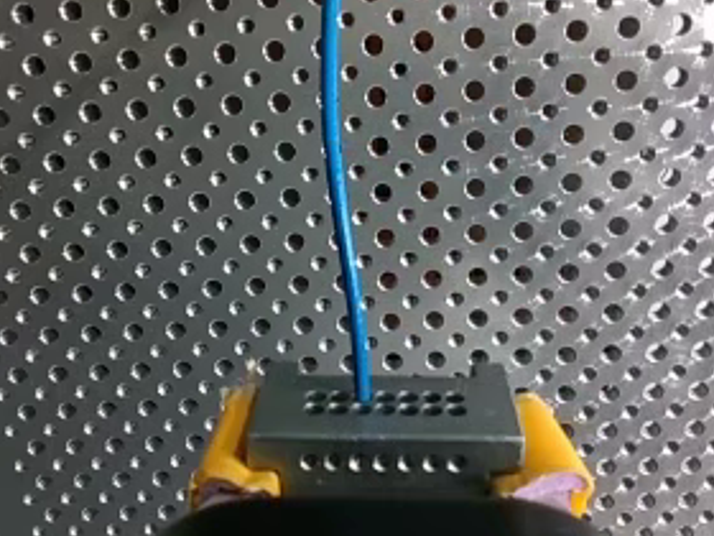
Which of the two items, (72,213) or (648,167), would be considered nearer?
(648,167)

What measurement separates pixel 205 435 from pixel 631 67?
254 mm

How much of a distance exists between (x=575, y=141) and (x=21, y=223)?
0.244 meters

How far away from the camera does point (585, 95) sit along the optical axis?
0.313 meters

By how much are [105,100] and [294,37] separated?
8.4cm

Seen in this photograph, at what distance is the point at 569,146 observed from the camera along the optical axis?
1.050 feet

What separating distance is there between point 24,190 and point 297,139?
0.403ft

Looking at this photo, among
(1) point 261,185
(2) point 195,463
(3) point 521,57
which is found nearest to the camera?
(3) point 521,57

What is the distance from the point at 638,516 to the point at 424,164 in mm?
206

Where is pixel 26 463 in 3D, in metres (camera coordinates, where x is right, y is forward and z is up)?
(-0.166, 0.389, -0.099)

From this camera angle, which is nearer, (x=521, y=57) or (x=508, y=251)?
(x=521, y=57)

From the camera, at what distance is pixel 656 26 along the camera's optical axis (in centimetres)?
30.3

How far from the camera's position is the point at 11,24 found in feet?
1.052

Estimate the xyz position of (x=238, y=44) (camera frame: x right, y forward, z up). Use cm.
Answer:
(-4.8, 31.7, 9.0)

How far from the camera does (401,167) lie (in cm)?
33.1

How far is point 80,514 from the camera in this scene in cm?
39.7

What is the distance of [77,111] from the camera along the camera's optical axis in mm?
330

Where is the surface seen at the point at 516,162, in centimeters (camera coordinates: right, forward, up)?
(6.7, 32.4, 4.4)

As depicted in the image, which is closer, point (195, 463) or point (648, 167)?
point (648, 167)

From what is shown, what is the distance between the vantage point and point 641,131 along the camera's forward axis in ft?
1.038

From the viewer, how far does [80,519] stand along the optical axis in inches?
15.66

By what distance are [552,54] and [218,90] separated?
5.38 inches

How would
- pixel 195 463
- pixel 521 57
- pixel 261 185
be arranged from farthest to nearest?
pixel 195 463, pixel 261 185, pixel 521 57
